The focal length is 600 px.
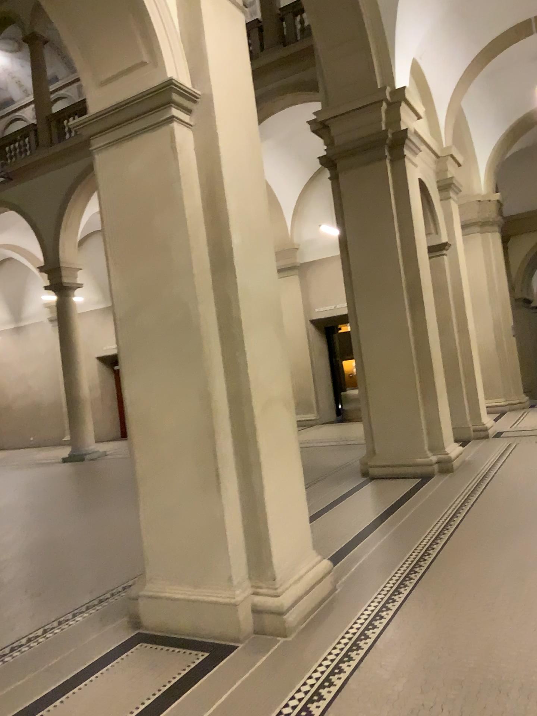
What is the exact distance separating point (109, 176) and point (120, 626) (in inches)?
111

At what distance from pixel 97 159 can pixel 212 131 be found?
786 millimetres

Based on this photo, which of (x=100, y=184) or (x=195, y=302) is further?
(x=100, y=184)

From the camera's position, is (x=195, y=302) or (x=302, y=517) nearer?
(x=195, y=302)

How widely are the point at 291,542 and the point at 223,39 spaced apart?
3.19 meters

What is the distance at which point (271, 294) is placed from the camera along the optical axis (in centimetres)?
386

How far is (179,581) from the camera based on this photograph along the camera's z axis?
359 cm

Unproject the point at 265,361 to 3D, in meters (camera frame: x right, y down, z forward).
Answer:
(-0.01, 0.07, 3.71)

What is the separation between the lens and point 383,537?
15.5 ft

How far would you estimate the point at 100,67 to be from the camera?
370 cm

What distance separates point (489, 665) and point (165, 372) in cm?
226

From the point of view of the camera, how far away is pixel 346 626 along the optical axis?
10.7 feet

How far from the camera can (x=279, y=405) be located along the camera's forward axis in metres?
3.75

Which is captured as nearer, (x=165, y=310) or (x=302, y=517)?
(x=165, y=310)

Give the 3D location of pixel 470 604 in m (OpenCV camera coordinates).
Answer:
(1.14, 1.43, 3.37)

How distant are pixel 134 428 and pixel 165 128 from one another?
1.84 meters

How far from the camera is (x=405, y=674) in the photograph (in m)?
2.73

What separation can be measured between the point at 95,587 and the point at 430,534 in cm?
259

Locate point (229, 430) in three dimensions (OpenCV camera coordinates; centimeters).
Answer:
(-23, 48, 354)

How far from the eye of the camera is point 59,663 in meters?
3.29

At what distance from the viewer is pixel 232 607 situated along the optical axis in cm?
339
